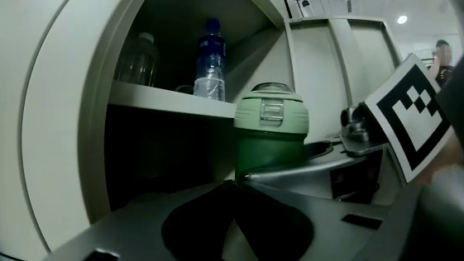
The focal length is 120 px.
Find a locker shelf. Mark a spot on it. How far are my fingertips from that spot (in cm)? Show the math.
Where the fingertips would meet: pixel (243, 175), depth ≈ 11.0 cm
Locker shelf: pixel (168, 98), depth ≈ 10.9 cm
Forward = object depth - fingertip depth = 10.9 - 11.0 = -0.1 cm
Right of the fingertips ≈ -7.1 cm
Down from the fingertips ≈ -7.2 cm
Straight-line distance = √(forward² + right² + down²) = √((-0.1)² + (-7.1)² + (-7.2)²) = 10.1 cm
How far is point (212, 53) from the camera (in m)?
0.23
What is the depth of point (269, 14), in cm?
21.0
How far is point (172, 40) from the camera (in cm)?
30.5
